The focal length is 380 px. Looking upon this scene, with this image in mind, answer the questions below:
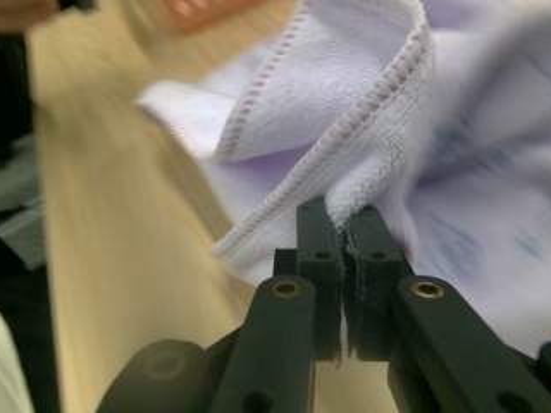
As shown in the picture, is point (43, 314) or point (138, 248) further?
point (43, 314)

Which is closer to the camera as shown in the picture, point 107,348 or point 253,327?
point 253,327

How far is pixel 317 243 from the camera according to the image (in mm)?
84

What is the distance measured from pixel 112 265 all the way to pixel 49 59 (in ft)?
0.934

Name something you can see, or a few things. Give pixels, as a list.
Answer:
- towel (350, 104)

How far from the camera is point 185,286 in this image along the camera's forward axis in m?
0.180

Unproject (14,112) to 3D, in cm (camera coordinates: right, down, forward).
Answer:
(-92.7, -33.5, 139.2)

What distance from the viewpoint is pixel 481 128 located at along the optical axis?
181 millimetres

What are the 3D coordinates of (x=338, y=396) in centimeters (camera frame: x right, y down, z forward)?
(2.3, 6.9, 13.4)

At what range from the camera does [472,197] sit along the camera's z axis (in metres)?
0.168

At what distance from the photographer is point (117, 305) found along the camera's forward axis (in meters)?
0.185

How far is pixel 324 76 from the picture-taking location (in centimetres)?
14.2

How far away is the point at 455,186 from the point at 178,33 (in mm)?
281

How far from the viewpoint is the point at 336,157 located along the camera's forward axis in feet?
0.335

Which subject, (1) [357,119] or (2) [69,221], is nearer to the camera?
(1) [357,119]

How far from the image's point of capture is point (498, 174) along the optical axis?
17.0 cm

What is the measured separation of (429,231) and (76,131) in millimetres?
258

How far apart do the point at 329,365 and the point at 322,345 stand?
0.072 metres
